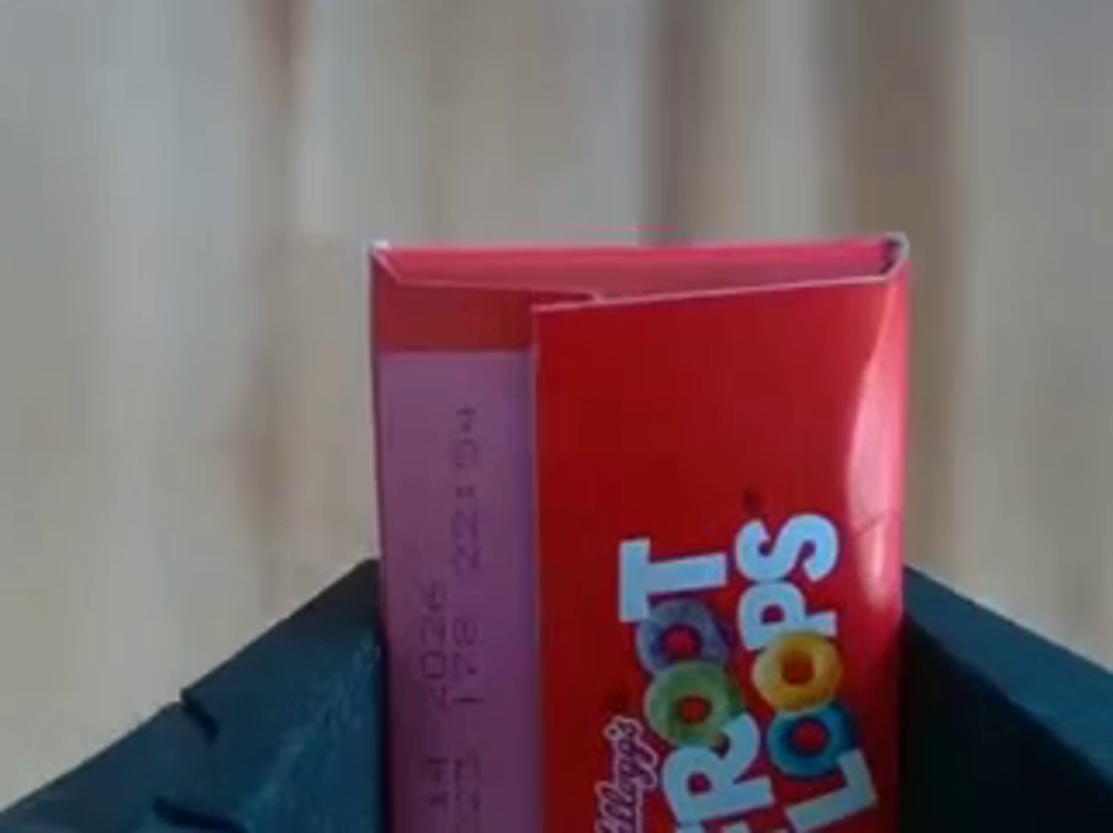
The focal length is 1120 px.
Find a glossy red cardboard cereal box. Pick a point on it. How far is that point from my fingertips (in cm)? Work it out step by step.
Where the fingertips would meet: at (642, 605), depth ≈ 10.9 cm
Glossy red cardboard cereal box: at (637, 395), depth ≈ 8.4 cm
Ahead = object depth − fingertip depth = 8.4 − 10.9 = -2.5 cm
Right of the fingertips ≈ -0.3 cm
Down from the fingertips ≈ -2.0 cm
Total distance = √(ahead² + right² + down²) = √((-2.5)² + (-0.3)² + (-2.0)²) = 3.2 cm
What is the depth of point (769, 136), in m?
0.29
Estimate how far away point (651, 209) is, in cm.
28.9
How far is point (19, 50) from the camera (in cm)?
27.0
